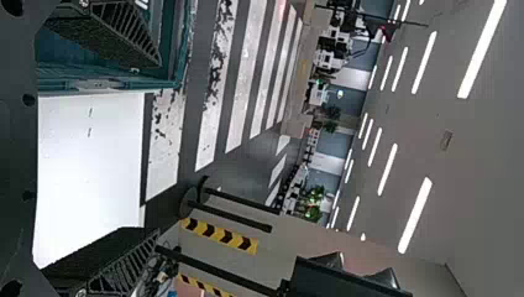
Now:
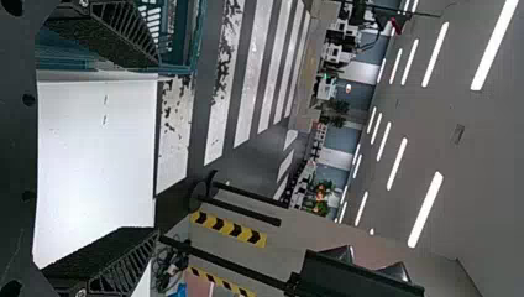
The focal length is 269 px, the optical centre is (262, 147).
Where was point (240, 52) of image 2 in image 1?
[232, 58]
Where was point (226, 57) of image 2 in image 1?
[218, 63]
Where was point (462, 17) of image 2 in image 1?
[449, 27]
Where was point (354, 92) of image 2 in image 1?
[345, 97]
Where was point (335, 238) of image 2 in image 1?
[326, 243]
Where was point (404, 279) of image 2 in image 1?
[394, 285]
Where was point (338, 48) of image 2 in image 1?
[329, 55]
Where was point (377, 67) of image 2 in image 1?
[368, 73]
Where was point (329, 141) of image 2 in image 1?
[321, 146]
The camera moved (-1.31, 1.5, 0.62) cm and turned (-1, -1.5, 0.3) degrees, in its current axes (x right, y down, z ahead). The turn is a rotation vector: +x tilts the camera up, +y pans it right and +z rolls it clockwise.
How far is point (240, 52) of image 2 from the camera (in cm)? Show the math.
Same point in image 1: (232, 58)
Lens distortion: small
Corrected for the turn = (232, 58) rotated by (1, 1.5, -0.3) degrees = (238, 53)
Parallax in x = 238 − 240 = -2 px, too small to triangulate
Depth by eye ≈ 281.5 cm
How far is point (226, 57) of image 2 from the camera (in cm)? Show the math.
Same point in image 1: (218, 63)
Lens distortion: small
Corrected for the turn = (218, 63) rotated by (1, 1.5, -0.3) degrees = (225, 58)
Parallax in x = 225 − 226 = -1 px, too small to triangulate
Depth by eye ≈ 255.6 cm
